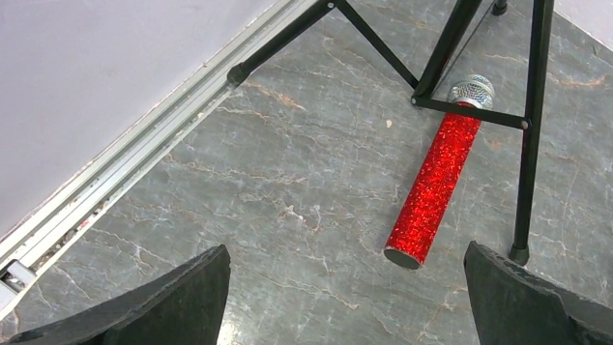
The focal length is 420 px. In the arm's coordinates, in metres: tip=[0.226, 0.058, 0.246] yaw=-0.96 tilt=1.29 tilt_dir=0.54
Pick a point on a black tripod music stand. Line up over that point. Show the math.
Black tripod music stand: pixel (541, 23)
Going straight down, the gripper lands at: (291, 330)
Gap right in the picture ≈ 0.146 m
Gap up in the picture ≈ 0.186 m
Picture right, in the arm's axes = (cos(yaw), sin(yaw)) = (cos(-0.96), sin(-0.96)) = (0.574, -0.819)
Picture up, in the arm's axes = (-sin(yaw), cos(yaw)) = (0.819, 0.574)
Move = gap right * picture right + gap up * picture up = 0.146 * (0.574, -0.819) + 0.186 * (0.819, 0.574) = (0.236, -0.013) m
Goal = tip + move = (0.226, 0.058) + (0.236, -0.013) = (0.462, 0.045) m
Length of the move = sqrt(0.236^2 + (-0.013)^2) = 0.236 m
Lined up before moving (within 0.02 m)? 0.236 >= 0.02, so no
